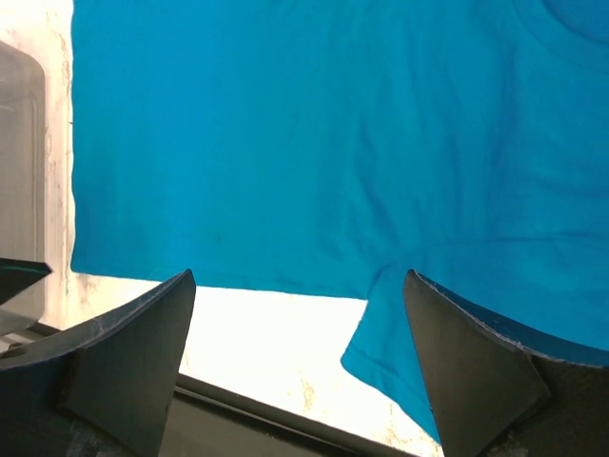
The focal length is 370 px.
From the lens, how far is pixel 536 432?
6.7 cm

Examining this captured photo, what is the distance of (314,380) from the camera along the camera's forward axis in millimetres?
326

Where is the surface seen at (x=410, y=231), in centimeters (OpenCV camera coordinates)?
(8.2, 0.2, 28.3)

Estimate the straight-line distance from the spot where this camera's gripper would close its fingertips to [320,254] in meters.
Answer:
0.17

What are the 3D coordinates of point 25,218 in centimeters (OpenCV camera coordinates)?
(-40.5, -1.6, 53.7)

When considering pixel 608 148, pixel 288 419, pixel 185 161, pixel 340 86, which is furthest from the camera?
pixel 185 161

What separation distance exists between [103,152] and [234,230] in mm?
227

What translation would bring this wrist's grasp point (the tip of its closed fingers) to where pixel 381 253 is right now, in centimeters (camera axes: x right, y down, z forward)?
(6.4, -0.2, 14.6)

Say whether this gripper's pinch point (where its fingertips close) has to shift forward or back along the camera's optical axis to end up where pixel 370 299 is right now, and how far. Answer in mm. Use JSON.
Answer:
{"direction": "forward", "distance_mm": 151}

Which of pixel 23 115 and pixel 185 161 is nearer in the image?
pixel 185 161

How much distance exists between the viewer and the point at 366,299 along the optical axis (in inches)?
11.90

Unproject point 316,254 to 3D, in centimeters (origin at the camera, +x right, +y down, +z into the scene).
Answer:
(1.2, 2.2, 32.2)

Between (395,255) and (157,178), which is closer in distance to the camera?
(395,255)

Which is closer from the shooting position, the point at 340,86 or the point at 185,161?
the point at 340,86

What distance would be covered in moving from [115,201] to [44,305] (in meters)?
0.22

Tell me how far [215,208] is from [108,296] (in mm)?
204

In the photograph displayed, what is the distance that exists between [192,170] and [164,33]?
0.16 metres

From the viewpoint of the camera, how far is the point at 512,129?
248 millimetres

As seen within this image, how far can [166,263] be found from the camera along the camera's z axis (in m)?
0.41

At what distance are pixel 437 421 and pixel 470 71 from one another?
0.779 feet

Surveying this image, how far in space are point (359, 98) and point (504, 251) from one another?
0.526ft

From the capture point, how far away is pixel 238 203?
36.1 cm

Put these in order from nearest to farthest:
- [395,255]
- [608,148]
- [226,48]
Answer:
1. [608,148]
2. [395,255]
3. [226,48]

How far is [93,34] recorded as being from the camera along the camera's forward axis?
1.531ft

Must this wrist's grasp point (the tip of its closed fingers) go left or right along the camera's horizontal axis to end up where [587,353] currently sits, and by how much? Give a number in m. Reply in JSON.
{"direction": "right", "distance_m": 0.058}

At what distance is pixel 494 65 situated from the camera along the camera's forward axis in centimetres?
25.3

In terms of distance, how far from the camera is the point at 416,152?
0.28 m
